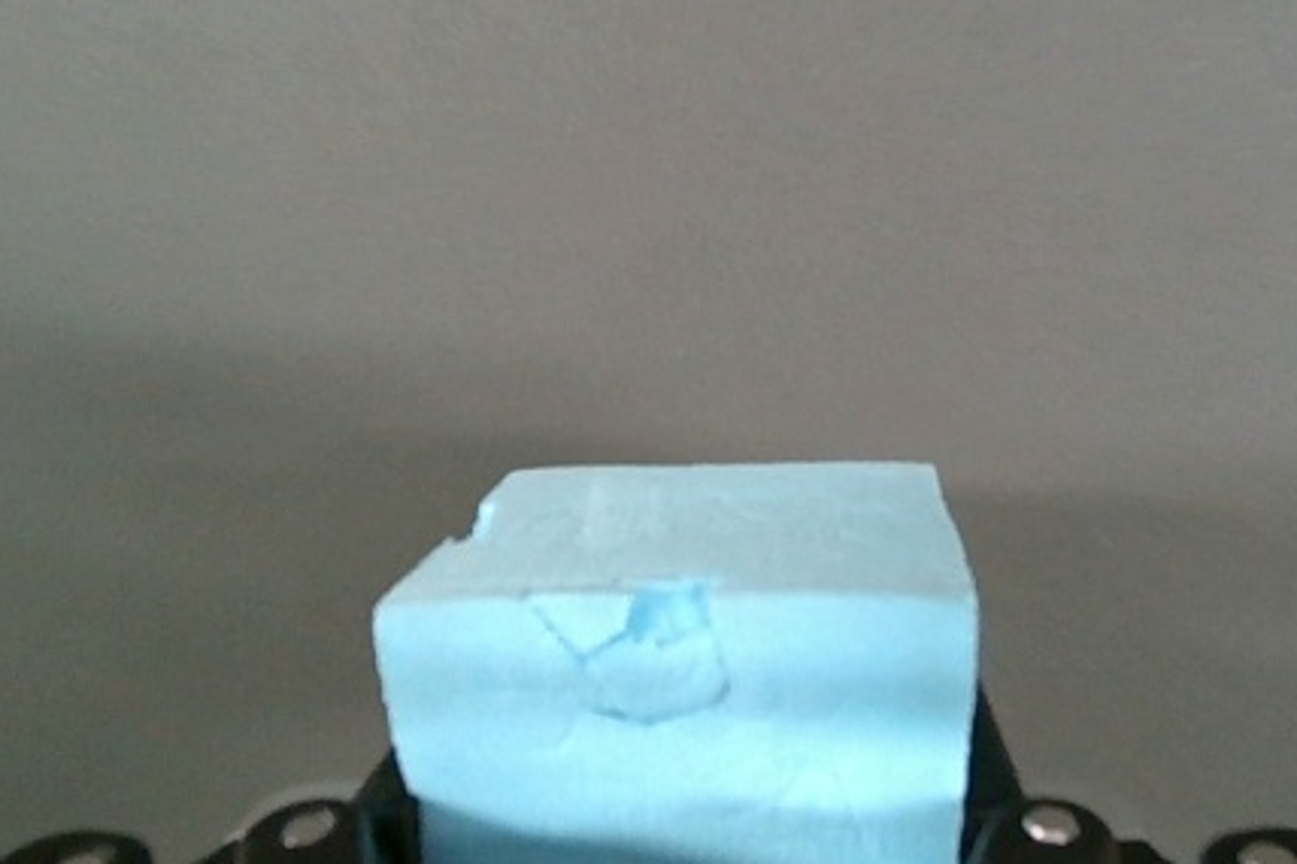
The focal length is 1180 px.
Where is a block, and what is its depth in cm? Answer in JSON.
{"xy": [680, 686], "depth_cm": 12.3}
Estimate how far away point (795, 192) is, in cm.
26.2
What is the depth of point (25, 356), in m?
0.280
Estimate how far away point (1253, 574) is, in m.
0.269
